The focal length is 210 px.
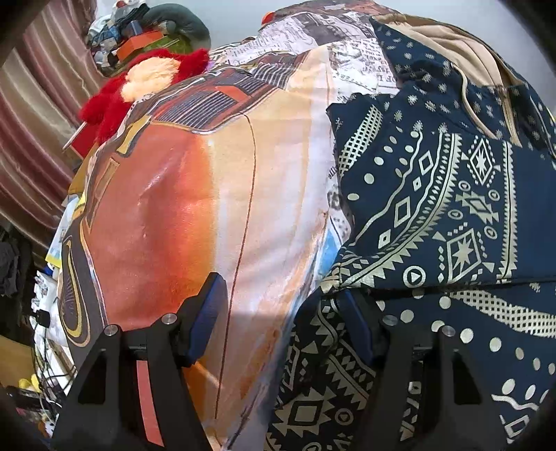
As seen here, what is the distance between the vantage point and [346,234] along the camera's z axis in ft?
0.457

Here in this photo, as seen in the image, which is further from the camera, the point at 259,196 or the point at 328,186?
the point at 328,186

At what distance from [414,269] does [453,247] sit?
36 mm

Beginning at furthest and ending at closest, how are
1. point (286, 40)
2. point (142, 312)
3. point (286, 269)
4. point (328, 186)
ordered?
point (286, 40), point (328, 186), point (286, 269), point (142, 312)

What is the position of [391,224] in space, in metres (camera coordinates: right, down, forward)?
(0.073, 0.001, 0.125)

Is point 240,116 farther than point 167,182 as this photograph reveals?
Yes

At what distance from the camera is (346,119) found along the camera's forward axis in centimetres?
16.4

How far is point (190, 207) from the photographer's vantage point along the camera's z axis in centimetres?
11.4

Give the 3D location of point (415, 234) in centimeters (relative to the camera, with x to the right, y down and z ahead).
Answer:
(8.3, 0.7, 11.1)

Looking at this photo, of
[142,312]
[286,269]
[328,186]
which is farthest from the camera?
[328,186]

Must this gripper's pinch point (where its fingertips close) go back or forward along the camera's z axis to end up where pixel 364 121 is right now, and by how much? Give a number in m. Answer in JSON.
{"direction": "forward", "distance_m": 0.023}

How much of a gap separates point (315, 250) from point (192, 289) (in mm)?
80

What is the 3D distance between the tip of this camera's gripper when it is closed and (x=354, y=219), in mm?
62

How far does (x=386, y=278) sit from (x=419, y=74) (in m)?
0.221

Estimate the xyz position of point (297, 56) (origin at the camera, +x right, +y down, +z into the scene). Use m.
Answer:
(0.022, -0.206, 0.204)

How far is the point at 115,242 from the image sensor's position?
9.4 centimetres

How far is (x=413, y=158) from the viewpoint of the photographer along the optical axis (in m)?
0.145

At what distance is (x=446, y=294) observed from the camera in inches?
3.47

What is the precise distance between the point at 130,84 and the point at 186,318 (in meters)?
0.403

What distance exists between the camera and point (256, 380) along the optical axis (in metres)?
0.103

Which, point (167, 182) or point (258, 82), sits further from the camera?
point (258, 82)

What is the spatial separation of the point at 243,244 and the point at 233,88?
0.131m

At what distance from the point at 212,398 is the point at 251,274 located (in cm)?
8.7

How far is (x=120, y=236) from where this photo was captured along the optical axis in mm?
96

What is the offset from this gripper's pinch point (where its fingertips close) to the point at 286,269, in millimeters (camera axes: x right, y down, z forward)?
(4, -7, -3)

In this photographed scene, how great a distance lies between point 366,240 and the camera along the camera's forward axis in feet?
0.408

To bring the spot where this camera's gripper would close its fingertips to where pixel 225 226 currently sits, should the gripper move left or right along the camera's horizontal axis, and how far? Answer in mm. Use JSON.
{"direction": "left", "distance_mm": 31}
